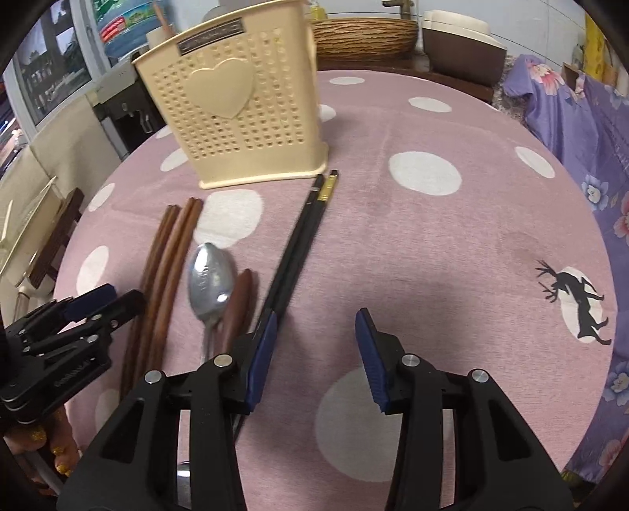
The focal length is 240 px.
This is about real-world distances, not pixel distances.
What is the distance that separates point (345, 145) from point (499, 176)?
16.8 cm

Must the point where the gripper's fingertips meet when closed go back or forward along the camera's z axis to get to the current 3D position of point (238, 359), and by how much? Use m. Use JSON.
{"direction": "back", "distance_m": 0.048}

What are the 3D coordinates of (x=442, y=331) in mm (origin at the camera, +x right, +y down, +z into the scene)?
(72, 44, 118)

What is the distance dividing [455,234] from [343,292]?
0.093m

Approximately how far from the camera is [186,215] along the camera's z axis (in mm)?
198

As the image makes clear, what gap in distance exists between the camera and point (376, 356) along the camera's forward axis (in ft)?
0.270

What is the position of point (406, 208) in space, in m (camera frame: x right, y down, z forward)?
(0.069, -0.034, 0.172)

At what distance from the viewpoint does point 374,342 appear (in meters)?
0.089

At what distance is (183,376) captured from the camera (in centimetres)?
7.1

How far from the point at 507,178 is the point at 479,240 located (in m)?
0.110

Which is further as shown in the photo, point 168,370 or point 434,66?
point 434,66

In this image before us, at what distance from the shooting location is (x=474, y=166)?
0.639ft

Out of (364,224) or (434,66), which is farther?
(434,66)

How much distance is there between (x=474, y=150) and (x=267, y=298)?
0.866 feet

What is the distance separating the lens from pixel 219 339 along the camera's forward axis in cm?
12.8

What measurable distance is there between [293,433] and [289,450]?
1.0 centimetres

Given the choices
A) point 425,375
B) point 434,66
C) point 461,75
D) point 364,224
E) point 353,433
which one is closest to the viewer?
point 425,375

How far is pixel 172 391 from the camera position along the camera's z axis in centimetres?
6.3

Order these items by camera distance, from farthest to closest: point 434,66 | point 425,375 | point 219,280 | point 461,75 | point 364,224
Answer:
point 434,66 → point 461,75 → point 364,224 → point 219,280 → point 425,375

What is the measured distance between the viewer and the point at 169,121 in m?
0.159

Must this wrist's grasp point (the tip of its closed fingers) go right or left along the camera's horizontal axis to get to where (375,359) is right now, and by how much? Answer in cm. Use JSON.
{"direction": "right", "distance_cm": 2.1}

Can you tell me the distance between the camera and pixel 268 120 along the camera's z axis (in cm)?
16.6

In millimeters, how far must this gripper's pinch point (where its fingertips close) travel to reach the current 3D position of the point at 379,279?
46

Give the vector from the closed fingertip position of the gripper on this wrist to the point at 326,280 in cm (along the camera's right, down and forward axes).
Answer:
(0.6, -2.1, 1.8)

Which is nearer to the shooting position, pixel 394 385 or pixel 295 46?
pixel 394 385

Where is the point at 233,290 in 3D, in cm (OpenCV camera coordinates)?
(-5.0, 2.2, 14.1)

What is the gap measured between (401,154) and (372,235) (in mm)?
111
